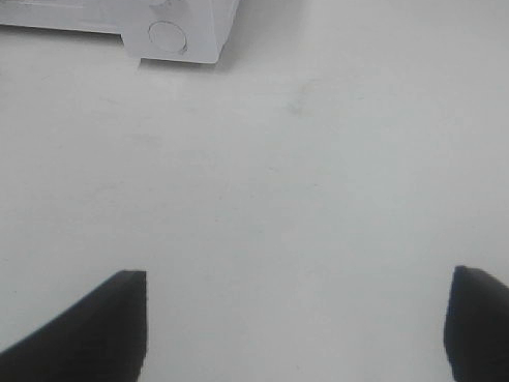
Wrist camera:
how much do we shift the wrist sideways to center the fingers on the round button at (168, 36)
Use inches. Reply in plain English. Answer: To be in line with the round button at (168, 36), the fingertips should slide 4.5 in left.
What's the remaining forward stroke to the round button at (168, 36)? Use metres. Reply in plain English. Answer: Ignoring sideways offset, the round button at (168, 36) is ahead of the fingertips along the gripper's axis by 0.410 m.
